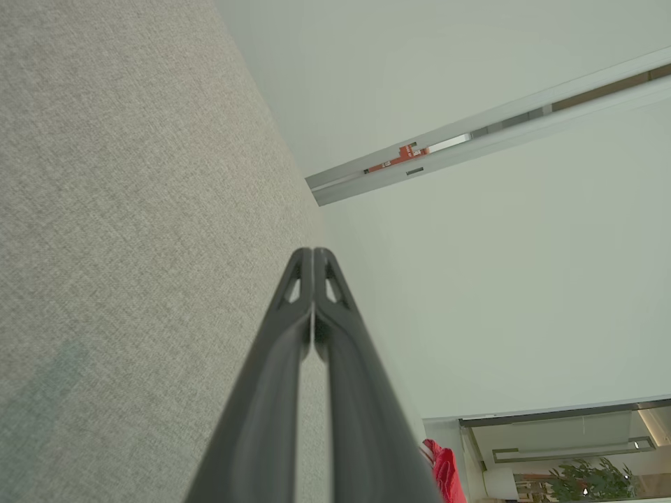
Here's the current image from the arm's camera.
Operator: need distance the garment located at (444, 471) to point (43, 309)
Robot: 56.4 cm
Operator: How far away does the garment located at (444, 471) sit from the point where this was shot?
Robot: 51.4 cm
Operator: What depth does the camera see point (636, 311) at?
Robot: 89.6 cm
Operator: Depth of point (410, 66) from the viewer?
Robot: 61.1 cm
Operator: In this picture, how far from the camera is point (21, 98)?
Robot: 12.6 cm
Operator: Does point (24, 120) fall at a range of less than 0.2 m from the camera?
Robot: yes
